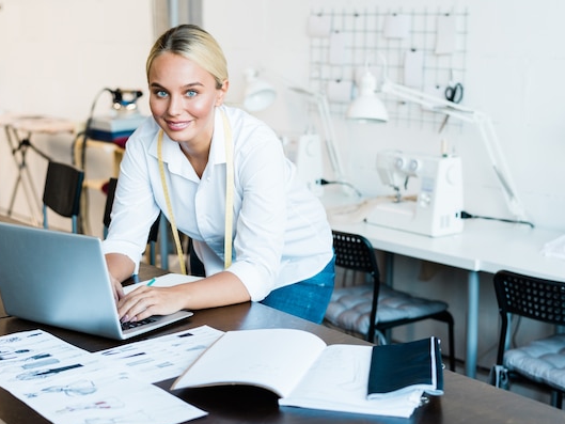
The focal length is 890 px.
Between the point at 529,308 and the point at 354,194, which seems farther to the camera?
the point at 354,194

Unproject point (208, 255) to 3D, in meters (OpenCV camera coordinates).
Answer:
(-0.19, 0.11, 2.32)

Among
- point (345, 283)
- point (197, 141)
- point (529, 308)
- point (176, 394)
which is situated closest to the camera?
point (176, 394)

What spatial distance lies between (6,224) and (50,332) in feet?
0.75

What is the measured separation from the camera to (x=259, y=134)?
2115 mm

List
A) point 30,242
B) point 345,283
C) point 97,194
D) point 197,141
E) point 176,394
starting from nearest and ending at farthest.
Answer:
point 176,394 < point 30,242 < point 197,141 < point 345,283 < point 97,194

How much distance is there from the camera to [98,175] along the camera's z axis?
5.59 m

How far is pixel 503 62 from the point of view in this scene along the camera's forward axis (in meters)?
3.30

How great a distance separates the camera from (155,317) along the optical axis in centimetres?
182

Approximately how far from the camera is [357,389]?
1423mm

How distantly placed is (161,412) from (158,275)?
2.92ft

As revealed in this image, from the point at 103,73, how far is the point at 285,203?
3.50m

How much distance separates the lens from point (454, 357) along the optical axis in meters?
3.48

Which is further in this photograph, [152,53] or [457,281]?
[457,281]

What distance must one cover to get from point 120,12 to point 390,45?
2.10 metres

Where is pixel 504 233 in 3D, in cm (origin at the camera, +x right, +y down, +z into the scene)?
(79, 8, 320)

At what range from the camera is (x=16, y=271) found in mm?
1784

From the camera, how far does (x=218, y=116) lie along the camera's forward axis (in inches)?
83.1

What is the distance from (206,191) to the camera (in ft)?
7.08

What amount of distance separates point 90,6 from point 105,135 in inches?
42.2

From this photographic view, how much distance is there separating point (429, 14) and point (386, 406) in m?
2.44

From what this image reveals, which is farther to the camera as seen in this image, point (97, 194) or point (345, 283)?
point (97, 194)

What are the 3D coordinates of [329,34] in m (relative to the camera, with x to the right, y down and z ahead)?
(0.21, -0.78, 3.91)
